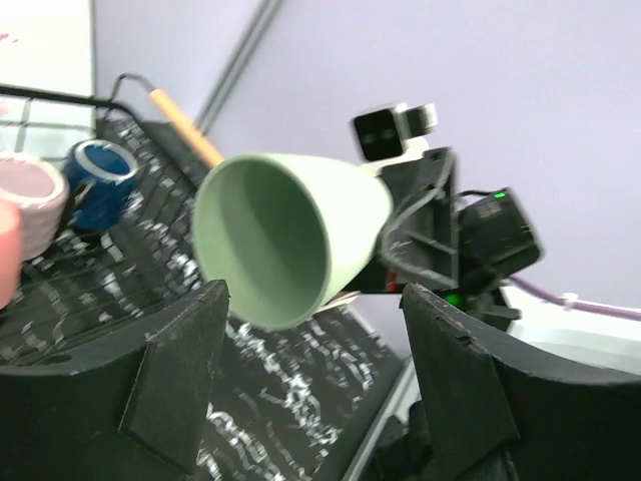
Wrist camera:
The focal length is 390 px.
Would shifting the pink cup at pixel x=10, y=212 a little to the right in the picture bring it closer to the pale green cup at pixel x=285, y=225 there? yes
If the picture were mirrored vertically, on which side of the pink cup at pixel x=10, y=212 would the pale green cup at pixel x=285, y=225 show up, left or right? right
Pulled directly away from the camera, would the pale green cup at pixel x=285, y=225 lead the way ahead of the pink cup at pixel x=10, y=212? no
